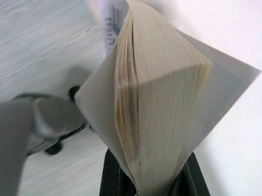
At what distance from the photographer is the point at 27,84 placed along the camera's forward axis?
628 millimetres

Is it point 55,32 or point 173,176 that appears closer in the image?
point 173,176

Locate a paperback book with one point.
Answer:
[163, 102]

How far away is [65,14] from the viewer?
0.582m

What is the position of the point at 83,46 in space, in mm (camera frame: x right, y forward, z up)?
(-170, 610, 178)

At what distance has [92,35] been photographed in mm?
603

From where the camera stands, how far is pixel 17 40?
598 millimetres

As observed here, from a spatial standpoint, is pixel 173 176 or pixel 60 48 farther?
pixel 60 48

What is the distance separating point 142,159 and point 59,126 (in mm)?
299

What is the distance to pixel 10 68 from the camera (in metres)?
0.613

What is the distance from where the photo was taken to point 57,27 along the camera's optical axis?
0.588 metres

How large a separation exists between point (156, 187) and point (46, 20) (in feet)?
2.194

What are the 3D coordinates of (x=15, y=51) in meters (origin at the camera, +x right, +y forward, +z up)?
(-0.417, 0.605, 0.156)

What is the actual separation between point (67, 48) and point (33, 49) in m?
0.122

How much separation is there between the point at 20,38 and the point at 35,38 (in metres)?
0.053

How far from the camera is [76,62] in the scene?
624 mm

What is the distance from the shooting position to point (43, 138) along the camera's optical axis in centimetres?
29.9
